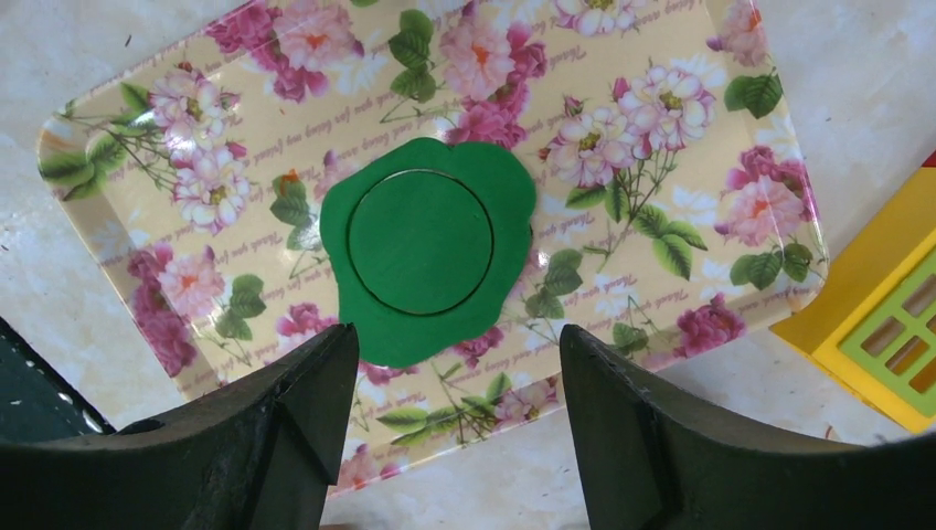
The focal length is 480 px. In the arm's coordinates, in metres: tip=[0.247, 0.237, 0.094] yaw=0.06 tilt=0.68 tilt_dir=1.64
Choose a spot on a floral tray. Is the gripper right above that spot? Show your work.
Floral tray: pixel (673, 133)
Where the gripper would land: (459, 283)
Gap right in the image ≈ 0.093 m
Gap up in the image ≈ 0.068 m
Image right, in the arm's axes = (cos(yaw), sin(yaw)) = (cos(0.06), sin(0.06)) = (0.998, 0.060)
Image up, in the arm's axes = (-sin(yaw), cos(yaw)) = (-0.060, 0.998)
Move = gap right × image right + gap up × image up = 0.093 × (0.998, 0.060) + 0.068 × (-0.060, 0.998) = (0.089, 0.073) m
New position = tip + move = (0.247, 0.237) + (0.089, 0.073) = (0.336, 0.310) m
Length of the move = √(0.089² + 0.073²) = 0.115 m
Lined up (within 0.02 m)? 0.115 ≥ 0.02, so no
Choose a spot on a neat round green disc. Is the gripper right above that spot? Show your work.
Neat round green disc: pixel (419, 243)
Where the gripper would land: (459, 283)
Gap right in the image ≈ -0.018 m
Gap up in the image ≈ 0.018 m
Image right, in the arm's axes = (cos(yaw), sin(yaw)) = (cos(0.06), sin(0.06)) = (0.998, 0.060)
Image up, in the arm's axes = (-sin(yaw), cos(yaw)) = (-0.060, 0.998)
Move = gap right × image right + gap up × image up = -0.018 × (0.998, 0.060) + 0.018 × (-0.060, 0.998) = (-0.019, 0.017) m
New position = tip + move = (0.247, 0.237) + (-0.019, 0.017) = (0.228, 0.254) m
Length of the move = √((-0.019)² + 0.017²) = 0.025 m
Lined up (within 0.02 m)? 0.025 ≥ 0.02, so no
